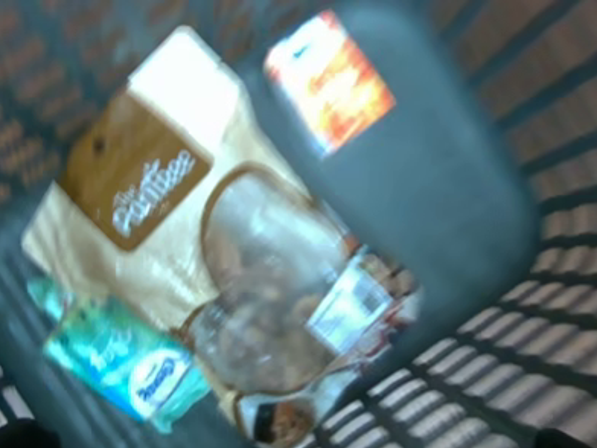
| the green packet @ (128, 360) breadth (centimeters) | 5 |
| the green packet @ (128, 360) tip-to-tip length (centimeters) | 12 |
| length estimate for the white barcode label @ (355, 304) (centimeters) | 5 |
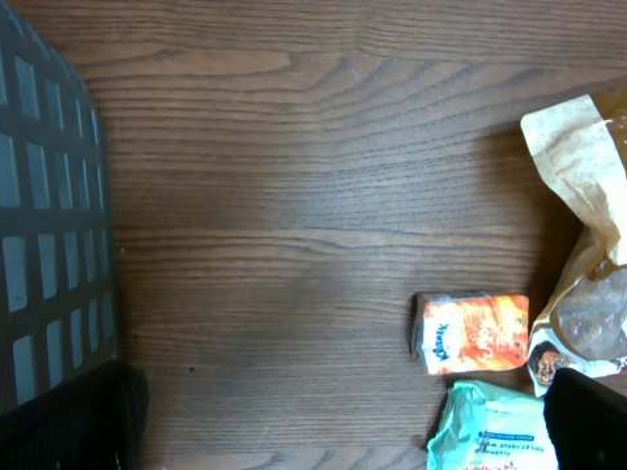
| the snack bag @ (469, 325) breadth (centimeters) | 5 |
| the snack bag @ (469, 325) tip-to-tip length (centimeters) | 8 |
